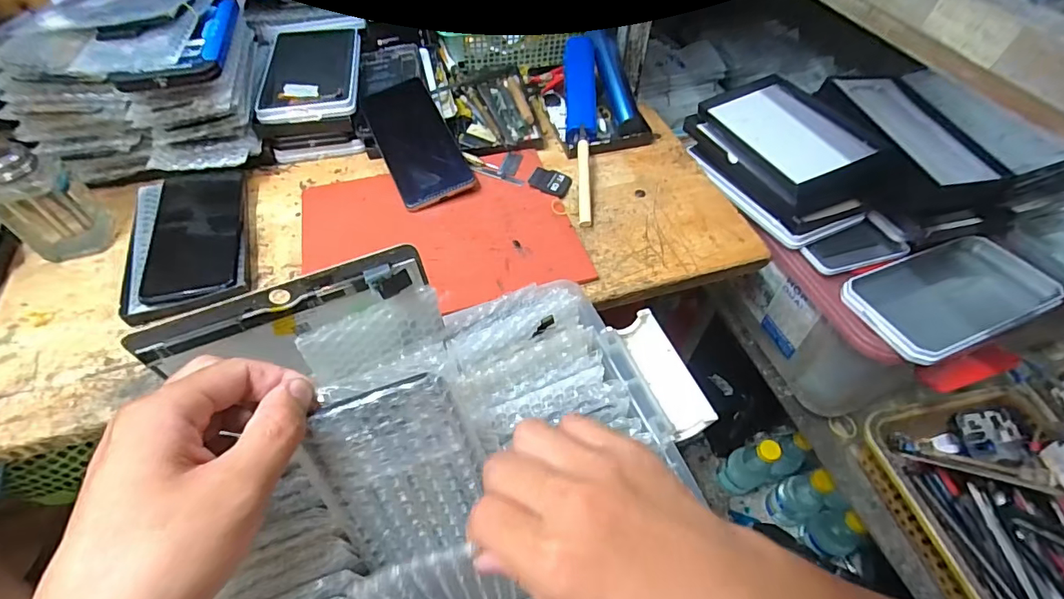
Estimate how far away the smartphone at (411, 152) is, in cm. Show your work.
Edge pixels: (391, 86), (445, 200)
Actual size across the view: about 13.3 cm
Size in pixels = sqrt((445 - 391)^2 + (200 - 86)^2) = 126 px
Focal length: about 490 px
Distance = focal length * actual size / size in pixels = 490 * 13.3 / 126 = 51.7 cm
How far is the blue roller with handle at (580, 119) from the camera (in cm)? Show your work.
Edge pixels: (578, 35), (585, 226)
Actual size across the view: about 20.9 cm
Size in pixels = sqrt((585 - 578)^2 + (226 - 35)^2) = 191 px
Distance = focal length * actual size / size in pixels = 490 * 20.9 / 191 = 53.6 cm
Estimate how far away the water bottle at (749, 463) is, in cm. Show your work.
Edge pixels: (718, 481), (782, 448)
Actual size across the view: about 12.4 cm
Size in pixels = sqrt((782 - 718)^2 + (481 - 448)^2) = 72 px
Distance = focal length * actual size / size in pixels = 490 * 12.4 / 72 = 84.4 cm
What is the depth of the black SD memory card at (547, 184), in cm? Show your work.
Edge pixels: (530, 175), (569, 190)
Actual size across the view: about 4.4 cm
Size in pixels = sqrt((569 - 530)^2 + (190 - 175)^2) = 42 px
Distance = focal length * actual size / size in pixels = 490 * 4.4 / 42 = 51.3 cm
